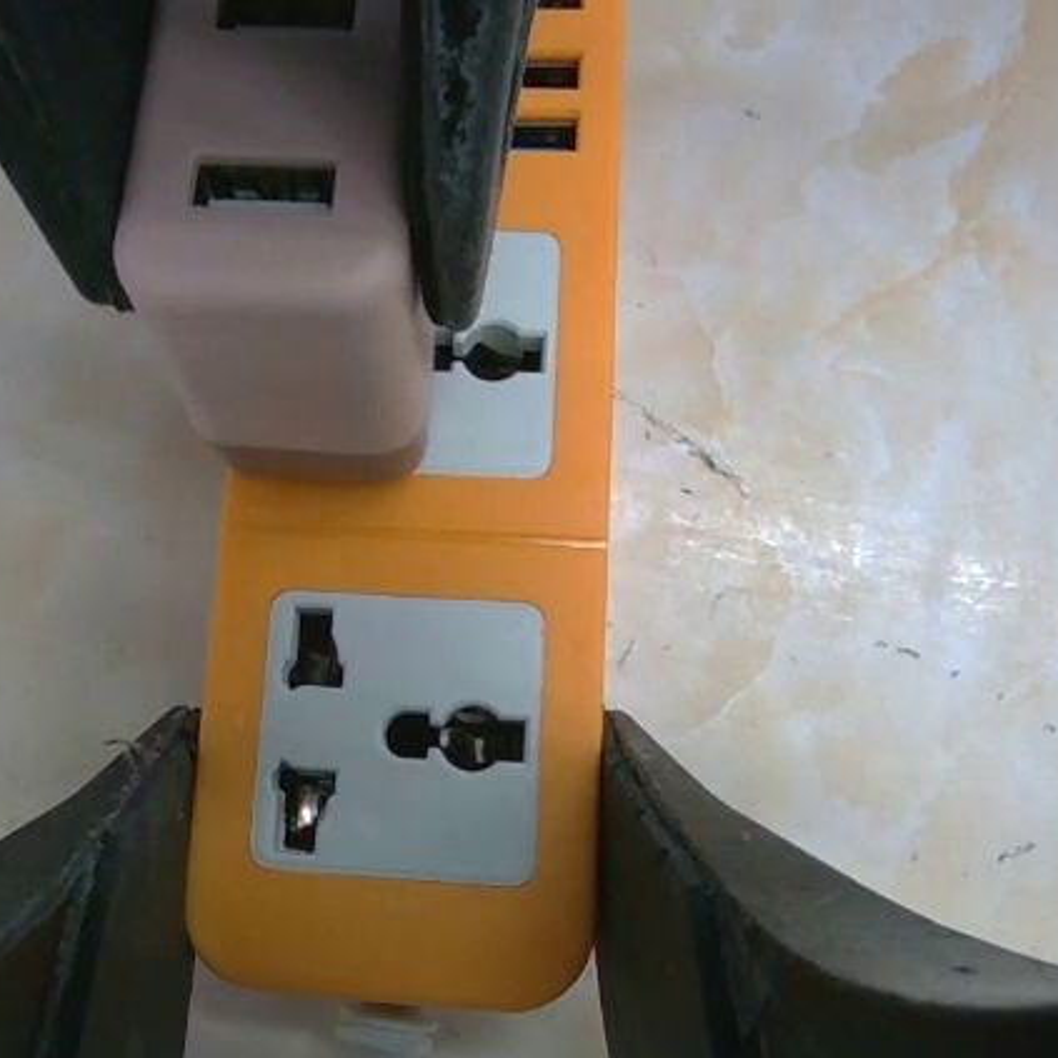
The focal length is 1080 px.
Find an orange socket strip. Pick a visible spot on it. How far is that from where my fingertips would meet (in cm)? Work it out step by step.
Where the fingertips would meet: at (397, 741), depth ≈ 14.9 cm
Orange socket strip: at (456, 539), depth ≈ 13.4 cm
Forward = object depth − fingertip depth = 13.4 − 14.9 = -1.5 cm
Right of the fingertips ≈ 0.7 cm
Down from the fingertips ≈ -2.7 cm
Total distance = √(forward² + right² + down²) = √((-1.5)² + 0.7² + (-2.7)²) = 3.2 cm
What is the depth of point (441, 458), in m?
0.14
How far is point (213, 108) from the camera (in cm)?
9.2
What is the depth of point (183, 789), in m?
0.13
